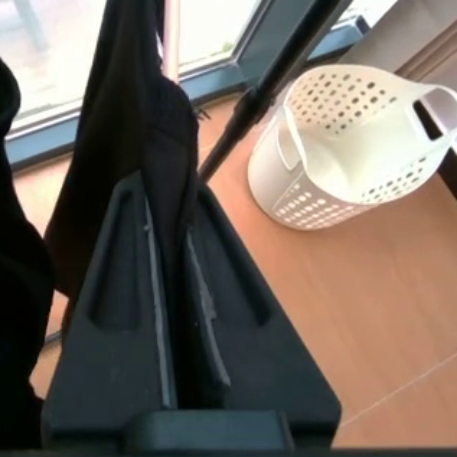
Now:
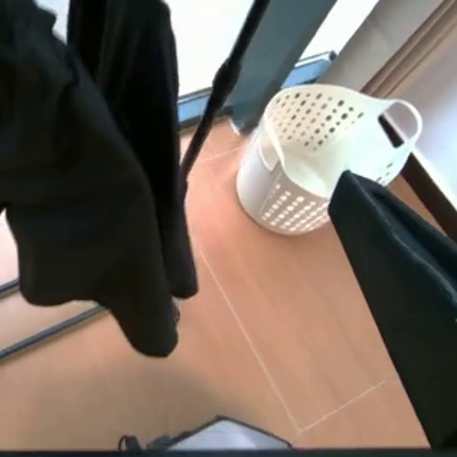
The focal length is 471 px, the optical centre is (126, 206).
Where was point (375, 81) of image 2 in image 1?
[413, 62]
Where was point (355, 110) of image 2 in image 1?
[387, 93]
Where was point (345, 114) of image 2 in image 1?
[375, 97]
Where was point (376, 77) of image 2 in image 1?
[416, 57]
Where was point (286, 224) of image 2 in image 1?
[302, 221]
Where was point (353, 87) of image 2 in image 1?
[387, 68]
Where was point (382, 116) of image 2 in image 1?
[419, 102]
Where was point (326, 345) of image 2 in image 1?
[340, 353]
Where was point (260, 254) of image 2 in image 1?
[272, 252]
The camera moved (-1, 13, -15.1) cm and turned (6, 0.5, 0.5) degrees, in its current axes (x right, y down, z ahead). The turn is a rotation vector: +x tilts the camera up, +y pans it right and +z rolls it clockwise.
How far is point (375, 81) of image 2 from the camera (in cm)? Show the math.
Same point in image 1: (413, 62)
Lens distortion: small
With the camera's turn undone = (413, 62) rotated by (-6, -0.5, -0.5) degrees = (399, 113)
Shift in y = 113 − 81 = 32 px
Pixels from centre = 113 − 206 = -93 px
Depth = (focal length × move down − pixels from centre × move ahead) ÷ shift = (471 × 13 − (-93) × (-15.1)) ÷ 32 = (6123 − 1404.3) ÷ 32 = 4718.7 ÷ 32 = 147.5 cm
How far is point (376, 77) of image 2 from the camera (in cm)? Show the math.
Same point in image 1: (416, 57)
Lens distortion: small
With the camera's turn undone = (416, 57) rotated by (-6, -0.5, -0.5) degrees = (402, 108)
Shift in y = 108 − 77 = 31 px
Pixels from centre = 108 − 206 = -98 px
Depth = (focal length × move down − pixels from centre × move ahead) ÷ shift = (471 × 13 − (-98) × (-15.1)) ÷ 31 = (6123 − 1479.8) ÷ 31 = 4643.2 ÷ 31 = 149.8 cm
